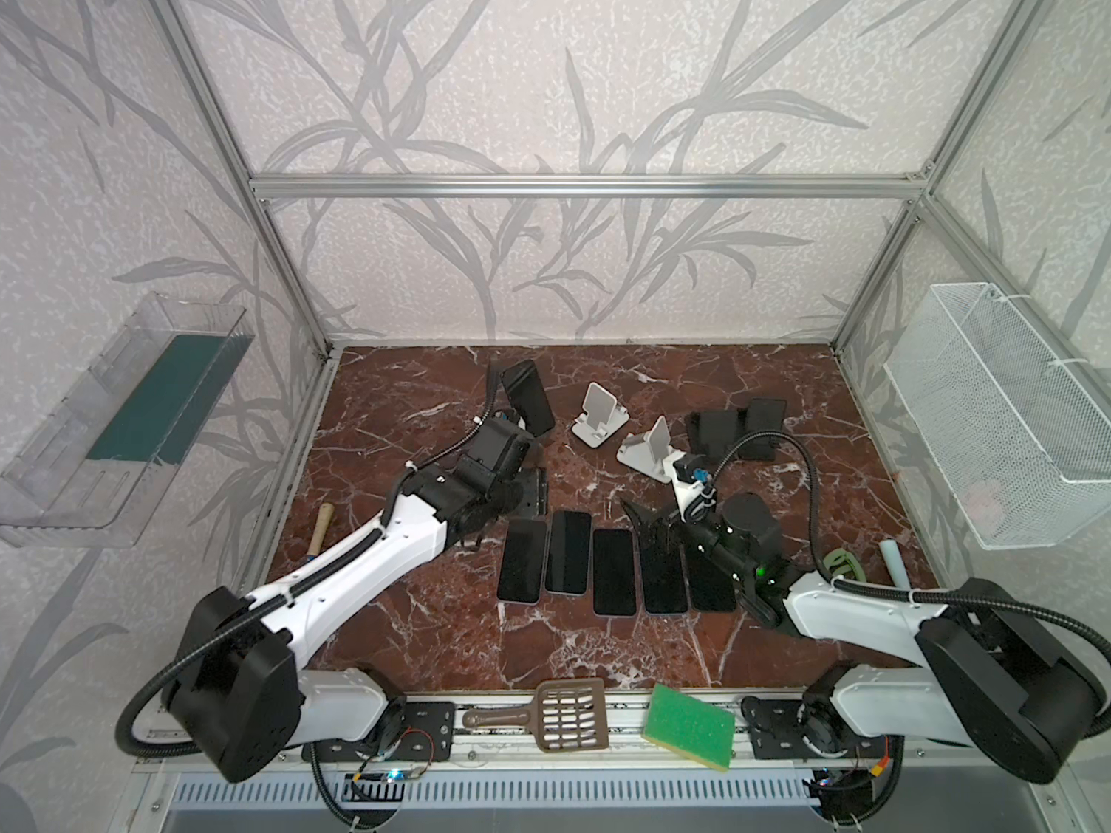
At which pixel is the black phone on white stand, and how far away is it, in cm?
(572, 523), 97.0 cm
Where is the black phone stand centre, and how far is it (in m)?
(711, 433), 1.005 m
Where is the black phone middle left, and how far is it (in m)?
(522, 552), 0.954 m
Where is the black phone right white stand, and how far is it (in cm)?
(709, 578), 73.3 cm
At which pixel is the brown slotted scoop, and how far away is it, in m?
(565, 714), 0.775 m
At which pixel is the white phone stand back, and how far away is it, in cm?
(602, 416), 103.6 cm
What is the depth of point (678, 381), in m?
1.179
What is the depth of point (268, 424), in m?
1.087
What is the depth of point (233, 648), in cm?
47.0
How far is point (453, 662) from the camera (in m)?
0.818
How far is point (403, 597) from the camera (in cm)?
88.7
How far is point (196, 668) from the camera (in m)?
0.426
